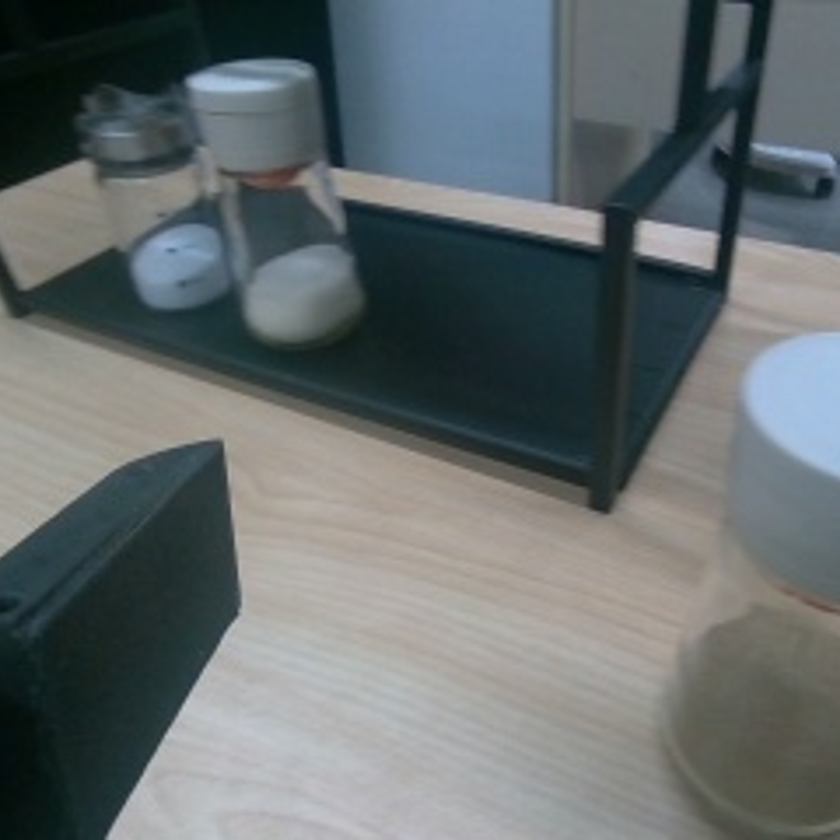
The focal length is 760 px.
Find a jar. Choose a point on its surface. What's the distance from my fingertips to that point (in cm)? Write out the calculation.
Where the fingertips would meet: at (566, 464), depth ≈ 11.2 cm
Jar: at (253, 96), depth ≈ 33.1 cm
Forward = object depth - fingertip depth = 33.1 - 11.2 = 21.9 cm
Right of the fingertips ≈ -11.9 cm
Down from the fingertips ≈ -14.8 cm
Straight-line distance = √(forward² + right² + down²) = √(21.9² + (-11.9)² + (-14.8)²) = 29.0 cm
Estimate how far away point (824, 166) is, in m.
2.197
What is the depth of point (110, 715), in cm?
6.7
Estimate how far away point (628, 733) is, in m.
0.237
